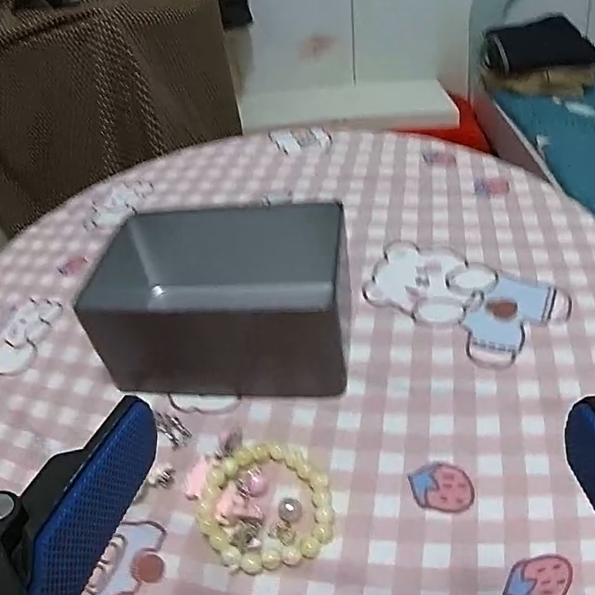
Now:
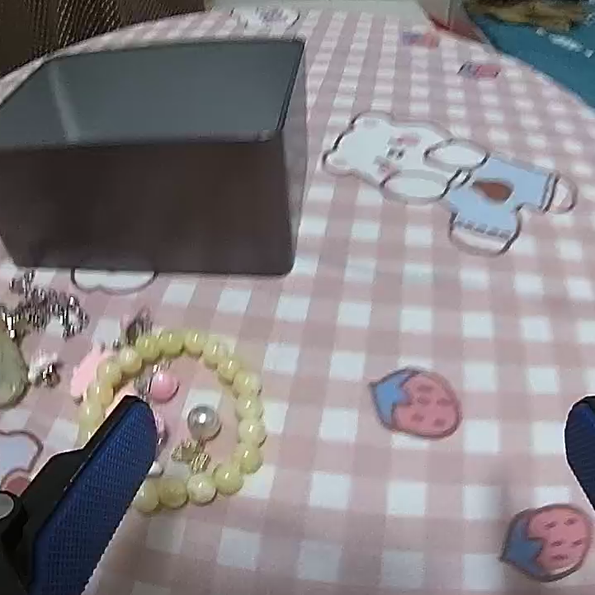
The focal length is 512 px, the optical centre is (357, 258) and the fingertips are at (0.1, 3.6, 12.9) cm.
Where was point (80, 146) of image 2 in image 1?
[179, 312]
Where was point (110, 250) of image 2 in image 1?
[200, 380]
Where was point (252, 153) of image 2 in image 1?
[314, 317]
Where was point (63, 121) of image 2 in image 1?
[148, 277]
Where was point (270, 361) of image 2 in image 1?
[335, 462]
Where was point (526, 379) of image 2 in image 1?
[525, 464]
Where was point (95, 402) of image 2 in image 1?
[208, 499]
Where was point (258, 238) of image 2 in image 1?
[318, 370]
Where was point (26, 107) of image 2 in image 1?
[117, 266]
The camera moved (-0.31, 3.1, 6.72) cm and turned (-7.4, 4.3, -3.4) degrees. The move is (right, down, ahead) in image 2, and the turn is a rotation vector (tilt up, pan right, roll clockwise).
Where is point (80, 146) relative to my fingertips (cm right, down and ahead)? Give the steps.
Same point in image 1: (179, 312)
Lens distortion: too large to triangulate
Depth by eye: about 16.2 cm
Right of the camera: about -10.0 cm
Down from the camera: about -4.1 cm
From the fingertips = (right, down, depth) - fingertips = (-10.0, -4.1, 16.2) - (0.1, 3.6, 12.9) = (-10.1, -7.7, 3.3) cm
If I closed now, would that point be between the fingertips? no
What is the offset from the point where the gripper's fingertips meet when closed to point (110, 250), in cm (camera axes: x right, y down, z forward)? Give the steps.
Same point in image 1: (200, 380)
Lens distortion: too large to triangulate
Depth by eye: about 19.9 cm
Right of the camera: about -10.5 cm
Down from the camera: about -0.3 cm
From the fingertips = (right, down, depth) - fingertips = (-10.5, -0.3, 19.9) - (0.1, 3.6, 12.9) = (-10.6, -3.9, 7.0) cm
If I closed now, would that point be between the fingertips? no
